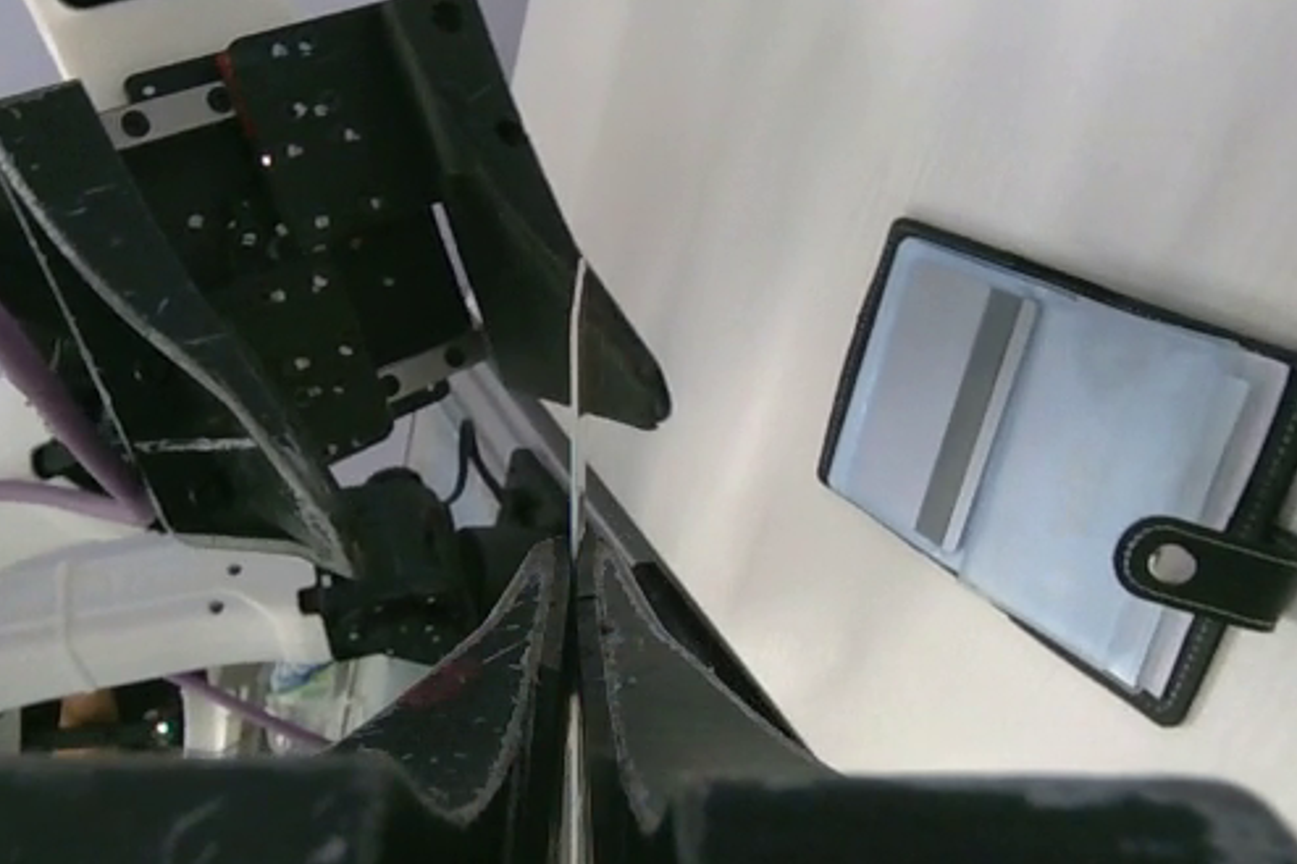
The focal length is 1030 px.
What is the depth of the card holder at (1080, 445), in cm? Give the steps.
Real span: about 10.1 cm
Edge pixels: (1021, 624), (1133, 299)
Span in the image = sqrt((1133 - 1021)^2 + (624 - 299)^2) = 344 px
Depth = focal length * real span / span in the image = 1030 * 10.1 / 344 = 30.2 cm
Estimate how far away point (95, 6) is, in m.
0.226
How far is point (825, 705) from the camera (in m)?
0.400
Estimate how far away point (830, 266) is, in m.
0.403
